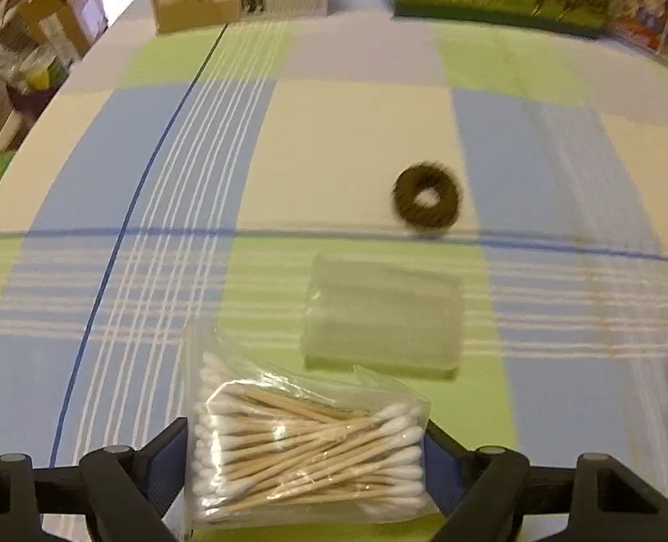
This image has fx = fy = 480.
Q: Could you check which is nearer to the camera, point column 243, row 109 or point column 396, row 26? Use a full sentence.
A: Of point column 243, row 109 and point column 396, row 26, nearest the camera position is point column 243, row 109.
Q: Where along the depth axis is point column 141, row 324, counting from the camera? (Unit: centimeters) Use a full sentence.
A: The distance from the camera to point column 141, row 324 is 23.4 centimetres.
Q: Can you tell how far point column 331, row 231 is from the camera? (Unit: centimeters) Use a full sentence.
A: Looking through the camera, point column 331, row 231 is about 27.6 centimetres away.
